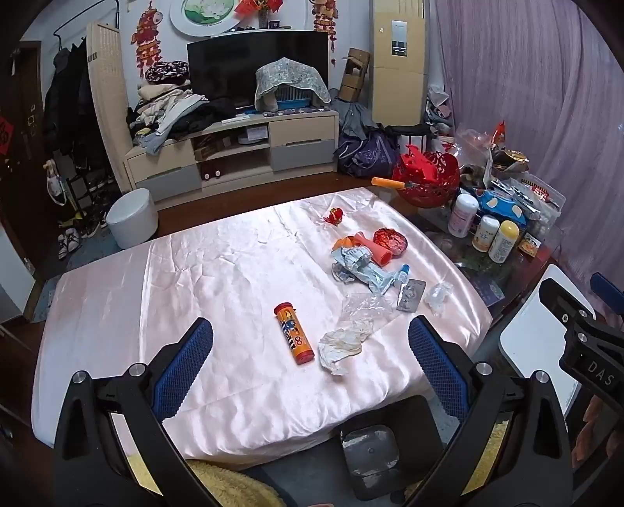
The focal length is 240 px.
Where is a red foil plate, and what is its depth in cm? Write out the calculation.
Location: (390, 241)
Endpoints: (377, 230), (404, 251)
Size in pixels = sqrt((404 - 377)^2 + (251 - 230)^2) = 34 px
Real size ≈ 7.2 cm
Distance from the camera = focal length * real size / size in pixels = 240 * 7.2 / 34 = 50.8 cm
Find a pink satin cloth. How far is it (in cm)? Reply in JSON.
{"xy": [218, 280], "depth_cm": 44.9}
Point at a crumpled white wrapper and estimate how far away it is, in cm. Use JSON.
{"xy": [342, 344], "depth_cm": 33.6}
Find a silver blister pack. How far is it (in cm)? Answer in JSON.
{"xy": [410, 297], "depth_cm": 37.0}
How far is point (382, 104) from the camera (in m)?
1.66
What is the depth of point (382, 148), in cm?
160.8
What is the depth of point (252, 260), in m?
0.49
